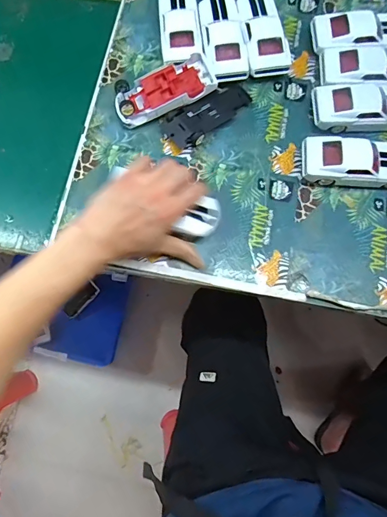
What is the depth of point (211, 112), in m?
0.467
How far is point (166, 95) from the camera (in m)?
0.462
